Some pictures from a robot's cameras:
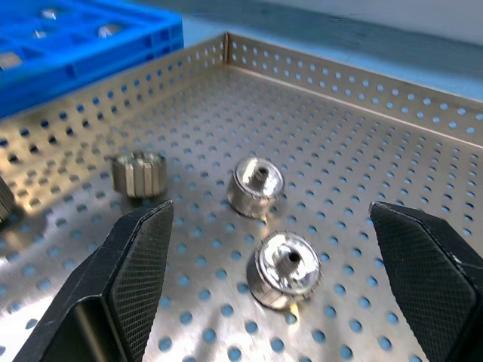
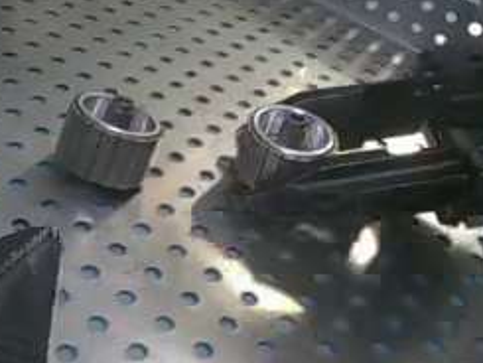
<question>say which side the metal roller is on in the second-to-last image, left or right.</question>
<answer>left</answer>
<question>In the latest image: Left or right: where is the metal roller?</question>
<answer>left</answer>
